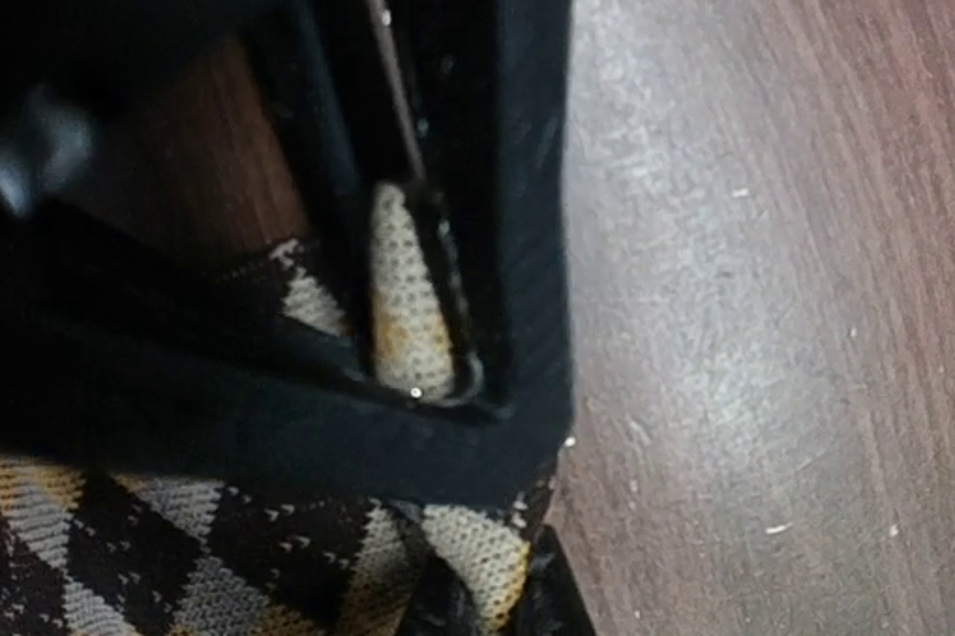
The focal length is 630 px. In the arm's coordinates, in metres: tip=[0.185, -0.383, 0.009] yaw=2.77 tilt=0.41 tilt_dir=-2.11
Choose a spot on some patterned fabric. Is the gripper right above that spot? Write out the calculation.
Patterned fabric: pixel (6, 556)
Going straight down, the gripper lands at: (497, 555)
Gap right in the picture ~ -0.094 m
Gap up in the picture ~ -0.011 m
Picture right, in the arm's axes = (cos(yaw), sin(yaw)) = (cos(2.77), sin(2.77)) = (-0.932, 0.363)
Picture up, in the arm's axes = (-sin(yaw), cos(yaw)) = (-0.363, -0.932)
Move = gap right * picture right + gap up * picture up = -0.094 * (-0.932, 0.363) + (-0.011) * (-0.363, -0.932) = (0.092, -0.024) m
Target = tip + move = (0.185, -0.383) + (0.092, -0.024) = (0.277, -0.407) m
Length of the move = sqrt(0.092**2 + (-0.024)**2) = 0.095 m
Lined up (within 0.02 m)? 0.095 >= 0.02, so no
